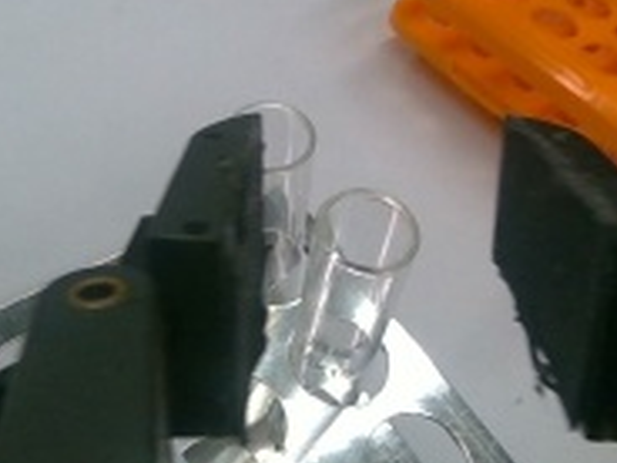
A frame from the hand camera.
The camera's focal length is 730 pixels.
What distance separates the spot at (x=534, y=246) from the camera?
3.8 inches
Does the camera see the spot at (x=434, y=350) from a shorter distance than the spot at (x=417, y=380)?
no
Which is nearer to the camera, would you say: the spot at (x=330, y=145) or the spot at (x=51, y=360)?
the spot at (x=51, y=360)
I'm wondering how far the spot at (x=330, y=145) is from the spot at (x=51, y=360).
8.3 inches
